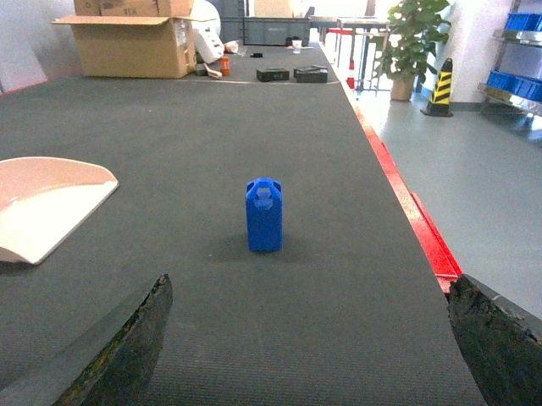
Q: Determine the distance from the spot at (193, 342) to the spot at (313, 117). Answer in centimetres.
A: 81.7 cm
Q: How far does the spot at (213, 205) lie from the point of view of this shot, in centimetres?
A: 56.0 cm
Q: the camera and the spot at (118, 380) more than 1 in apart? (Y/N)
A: Y
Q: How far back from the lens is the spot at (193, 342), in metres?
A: 0.331 m
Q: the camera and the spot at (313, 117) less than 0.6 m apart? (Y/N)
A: N
